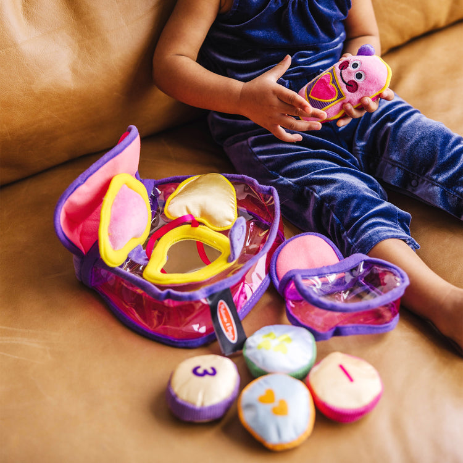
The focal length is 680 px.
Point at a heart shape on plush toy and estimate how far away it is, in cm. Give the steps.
Position in the image: (324, 89)
Edge pixels: (317, 99), (332, 76)
Span in pixels = √((332 − 317)² + (99 − 76)²) = 27 px
Physical span ≈ 3.5 cm
Depth = focal length × physical span / span in pixels = 680 × 3.5 / 27 = 88.1 cm
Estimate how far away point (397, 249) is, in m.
0.84
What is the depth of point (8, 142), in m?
0.91
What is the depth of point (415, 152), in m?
0.93
